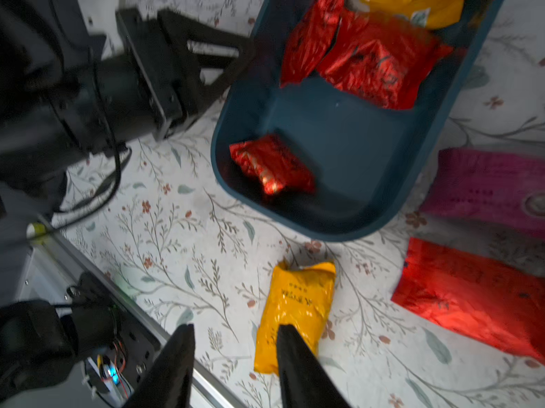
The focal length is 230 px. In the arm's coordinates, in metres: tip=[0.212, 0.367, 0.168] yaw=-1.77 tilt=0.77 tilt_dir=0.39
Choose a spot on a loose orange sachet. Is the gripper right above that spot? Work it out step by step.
Loose orange sachet: at (297, 305)
Where the gripper would land: (305, 287)
Offset right in the image ≈ -0.007 m
Offset up in the image ≈ -0.014 m
Image right, in the arm's axes = (cos(yaw), sin(yaw)) = (cos(-1.77), sin(-1.77)) = (-0.198, -0.980)
Image up, in the arm's axes = (-sin(yaw), cos(yaw)) = (0.980, -0.198)
Move = offset right × image right + offset up × image up = -0.007 × (-0.198, -0.980) + (-0.014) × (0.980, -0.198) = (-0.012, 0.010) m
New position = tip + move = (0.212, 0.367) + (-0.012, 0.010) = (0.200, 0.377) m
Length of the move = √((-0.012)² + 0.010²) = 0.016 m
Lined up (within 0.02 m)? 0.016 < 0.02, so yes
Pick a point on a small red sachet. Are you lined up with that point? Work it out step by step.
Small red sachet: at (271, 168)
Where the gripper would land: (305, 287)
Offset right in the image ≈ -0.026 m
Offset up in the image ≈ 0.100 m
Image right, in the arm's axes = (cos(yaw), sin(yaw)) = (cos(-1.77), sin(-1.77)) = (-0.198, -0.980)
Image up, in the arm's axes = (-sin(yaw), cos(yaw)) = (0.980, -0.198)
Move = offset right × image right + offset up × image up = -0.026 × (-0.198, -0.980) + 0.100 × (0.980, -0.198) = (0.103, 0.006) m
New position = tip + move = (0.212, 0.367) + (0.103, 0.006) = (0.315, 0.373) m
Length of the move = √(0.103² + 0.006²) = 0.103 m
Lined up (within 0.02 m)? 0.103 ≥ 0.02, so no
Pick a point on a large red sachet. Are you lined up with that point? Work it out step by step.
Large red sachet: at (492, 299)
Where the gripper would land: (305, 287)
Offset right in the image ≈ 0.120 m
Offset up in the image ≈ 0.001 m
Image right, in the arm's axes = (cos(yaw), sin(yaw)) = (cos(-1.77), sin(-1.77)) = (-0.198, -0.980)
Image up, in the arm's axes = (-sin(yaw), cos(yaw)) = (0.980, -0.198)
Move = offset right × image right + offset up × image up = 0.120 × (-0.198, -0.980) + 0.001 × (0.980, -0.198) = (-0.023, -0.118) m
New position = tip + move = (0.212, 0.367) + (-0.023, -0.118) = (0.189, 0.249) m
Length of the move = √((-0.023)² + (-0.118)²) = 0.120 m
Lined up (within 0.02 m)? 0.120 ≥ 0.02, so no
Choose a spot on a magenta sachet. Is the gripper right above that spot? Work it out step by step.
Magenta sachet: at (505, 193)
Where the gripper would land: (305, 287)
Offset right in the image ≈ 0.129 m
Offset up in the image ≈ 0.065 m
Image right, in the arm's axes = (cos(yaw), sin(yaw)) = (cos(-1.77), sin(-1.77)) = (-0.198, -0.980)
Image up, in the arm's axes = (-sin(yaw), cos(yaw)) = (0.980, -0.198)
Move = offset right × image right + offset up × image up = 0.129 × (-0.198, -0.980) + 0.065 × (0.980, -0.198) = (0.038, -0.139) m
New position = tip + move = (0.212, 0.367) + (0.038, -0.139) = (0.250, 0.228) m
Length of the move = √(0.038² + (-0.139)²) = 0.144 m
Lined up (within 0.02 m)? 0.144 ≥ 0.02, so no
